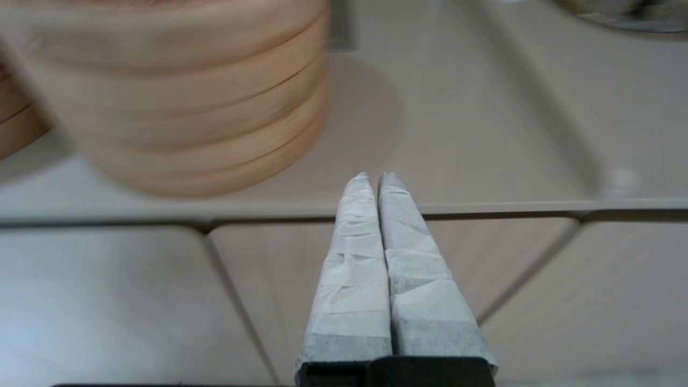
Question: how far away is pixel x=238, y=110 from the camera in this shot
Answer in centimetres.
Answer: Approx. 27.6 centimetres

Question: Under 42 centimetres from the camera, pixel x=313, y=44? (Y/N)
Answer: Y

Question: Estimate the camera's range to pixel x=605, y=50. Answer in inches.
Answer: Approx. 21.9 inches

